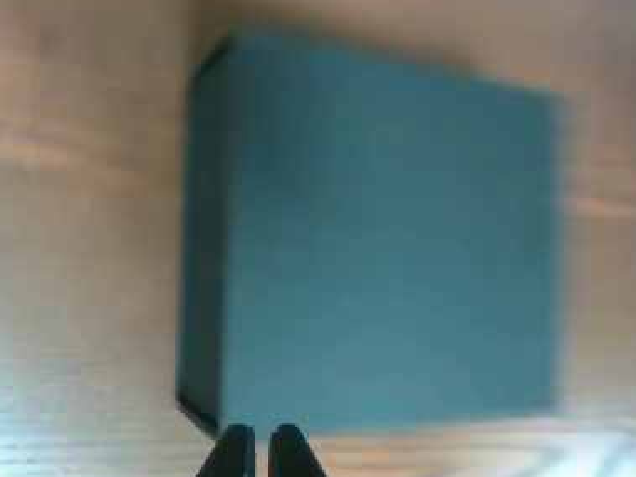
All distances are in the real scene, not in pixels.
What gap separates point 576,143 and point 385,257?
0.924ft

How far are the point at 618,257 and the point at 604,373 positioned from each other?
0.098m

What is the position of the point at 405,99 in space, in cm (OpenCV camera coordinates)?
(4.3, -7.0, 28.6)

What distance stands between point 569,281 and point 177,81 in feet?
1.119

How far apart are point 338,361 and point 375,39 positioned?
0.234m

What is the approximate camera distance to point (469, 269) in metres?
0.298

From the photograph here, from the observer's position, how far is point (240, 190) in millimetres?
240

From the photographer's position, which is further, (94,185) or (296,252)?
(94,185)

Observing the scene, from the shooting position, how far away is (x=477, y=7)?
0.432 metres

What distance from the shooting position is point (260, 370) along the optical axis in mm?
238

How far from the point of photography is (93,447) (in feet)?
0.907

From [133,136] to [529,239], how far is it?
0.756ft

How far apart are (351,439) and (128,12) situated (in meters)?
0.293

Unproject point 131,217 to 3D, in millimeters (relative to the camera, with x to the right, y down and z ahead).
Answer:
(-104, -12, 296)

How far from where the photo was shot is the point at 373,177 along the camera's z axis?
0.273 metres

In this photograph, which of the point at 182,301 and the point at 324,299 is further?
the point at 182,301

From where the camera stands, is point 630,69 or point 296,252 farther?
point 630,69

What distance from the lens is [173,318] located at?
11.91 inches

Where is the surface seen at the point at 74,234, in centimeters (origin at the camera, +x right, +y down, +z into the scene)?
(-13.1, -0.2, 28.0)

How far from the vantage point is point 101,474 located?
277mm

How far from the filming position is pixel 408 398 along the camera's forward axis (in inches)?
10.81

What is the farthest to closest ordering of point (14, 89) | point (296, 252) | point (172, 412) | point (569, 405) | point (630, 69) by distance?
point (630, 69) > point (569, 405) > point (172, 412) > point (14, 89) > point (296, 252)

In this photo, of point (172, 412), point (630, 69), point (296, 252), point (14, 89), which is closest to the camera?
point (296, 252)
